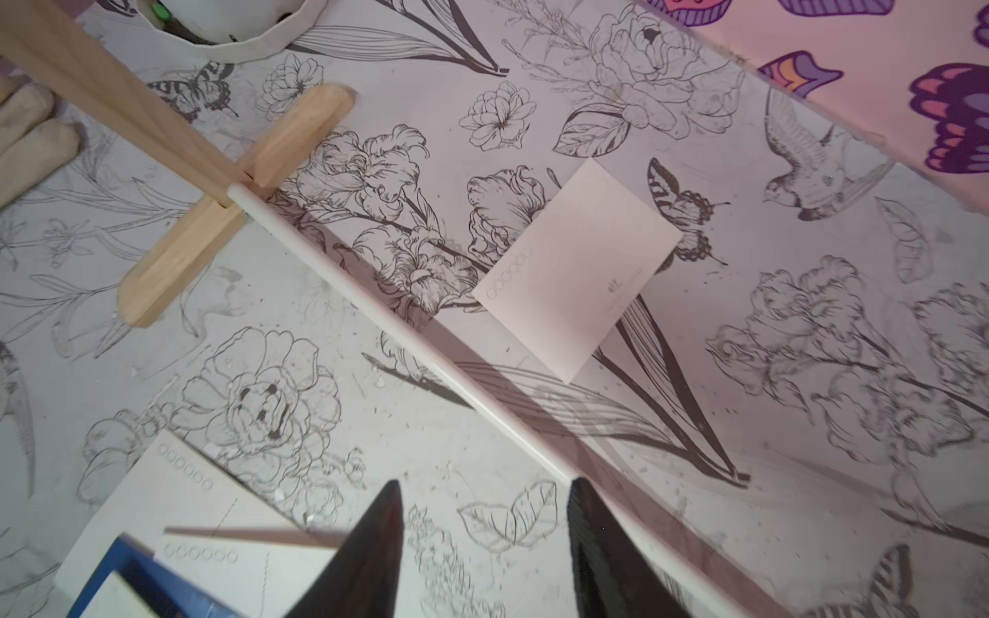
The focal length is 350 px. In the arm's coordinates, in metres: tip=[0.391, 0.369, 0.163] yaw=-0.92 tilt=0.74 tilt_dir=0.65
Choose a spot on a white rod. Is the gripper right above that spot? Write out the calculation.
White rod: pixel (698, 584)
Spot straight below the gripper: (487, 445)
Error right in the picture ≈ 0.122 m
Error up in the picture ≈ -0.069 m
Picture right, in the arm's axes = (cos(yaw), sin(yaw)) = (cos(-0.92), sin(-0.92)) = (0.606, -0.796)
Picture up, in the arm's axes = (-sin(yaw), cos(yaw)) = (0.796, 0.606)
Move = error right × picture right + error up × picture up = 0.122 × (0.606, -0.796) + (-0.069) × (0.796, 0.606) = (0.019, -0.139) m
New position = tip + move = (0.391, 0.369) + (0.019, -0.139) = (0.410, 0.230) m
Length of the move = √(0.019² + (-0.139)²) = 0.140 m
Lined up (within 0.02 m)? 0.140 ≥ 0.02, so no
